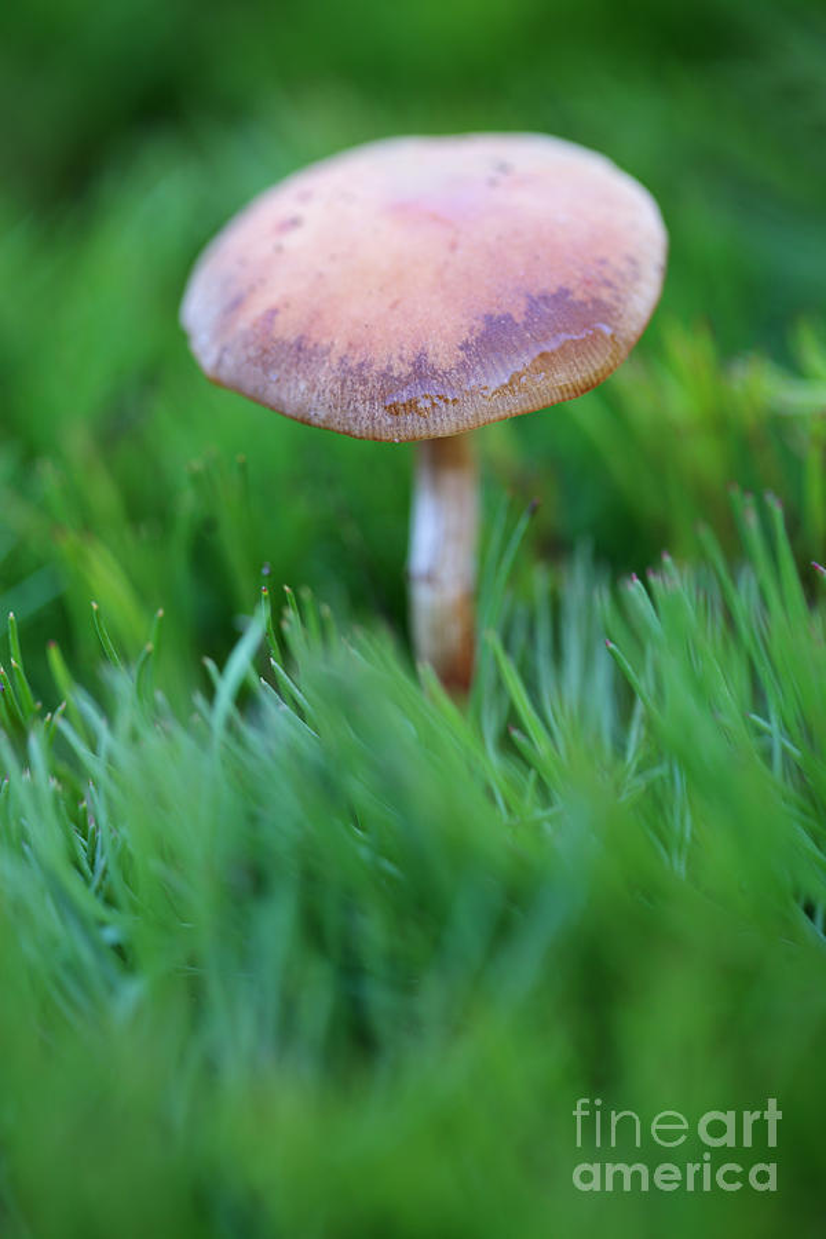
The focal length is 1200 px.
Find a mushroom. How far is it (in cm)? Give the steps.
Location: (430, 315)
Endpoints: (326, 427), (583, 150)
Apparent size = √((583 − 326)² + (427 − 150)²) = 378 px
Physical size ≈ 2.8 cm
Distance = focal length × physical size / apparent size = 1200 × 2.8 / 378 = 8.9 cm
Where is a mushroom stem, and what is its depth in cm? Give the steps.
Location: (443, 556)
Endpoints: (443, 438), (443, 683)
Apparent size = 683 − 438 = 245 px
Physical size ≈ 2.2 cm
Distance = focal length × physical size / apparent size = 1200 × 2.2 / 245 = 10.8 cm
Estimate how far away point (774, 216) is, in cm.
14.5
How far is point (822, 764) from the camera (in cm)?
7.6
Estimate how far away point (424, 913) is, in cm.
7.2
